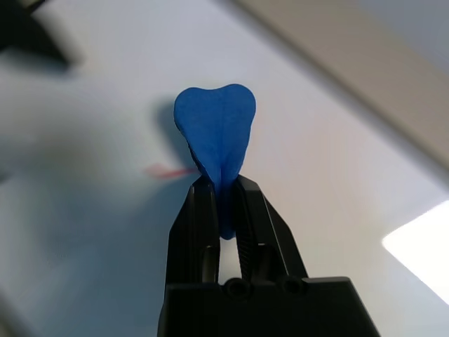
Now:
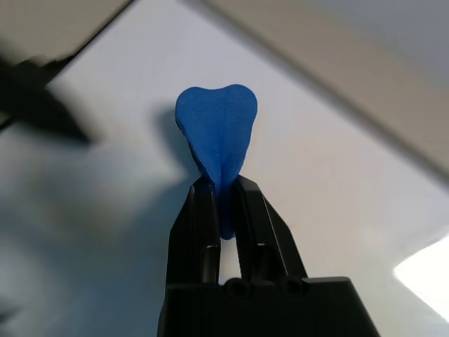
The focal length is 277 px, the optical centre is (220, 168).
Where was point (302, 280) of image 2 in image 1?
on the gripper
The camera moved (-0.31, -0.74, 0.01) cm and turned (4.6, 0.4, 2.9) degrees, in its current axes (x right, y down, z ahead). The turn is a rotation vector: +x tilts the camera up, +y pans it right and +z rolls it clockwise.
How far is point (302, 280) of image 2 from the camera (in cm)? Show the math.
In image 1: it moves with the camera, so can't triangulate
Depth by eye ≈ 7.0 cm
